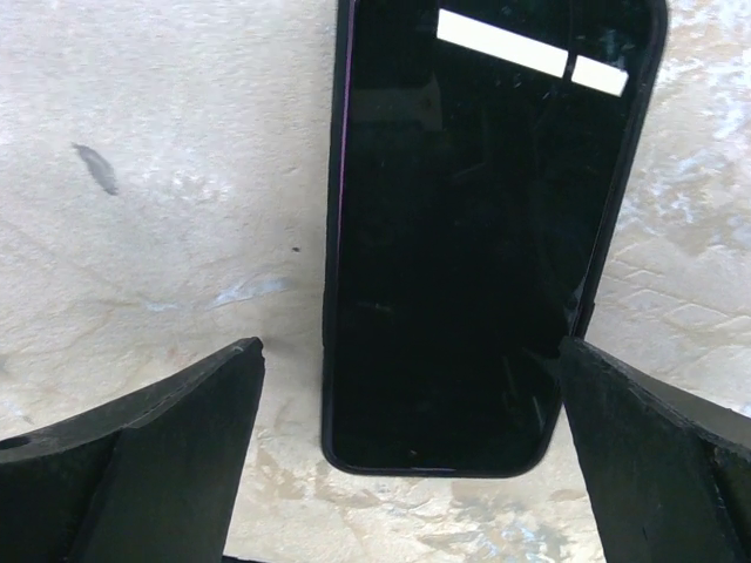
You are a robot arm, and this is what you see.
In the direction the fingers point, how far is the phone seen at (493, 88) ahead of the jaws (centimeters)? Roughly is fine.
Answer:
Around 4 cm forward.
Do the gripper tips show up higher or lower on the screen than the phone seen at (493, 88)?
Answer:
The gripper tips are lower in the picture.
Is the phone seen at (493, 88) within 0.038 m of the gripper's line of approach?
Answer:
No.
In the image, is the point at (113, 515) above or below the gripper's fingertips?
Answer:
In the image, the point at (113, 515) is below the gripper's fingertips.
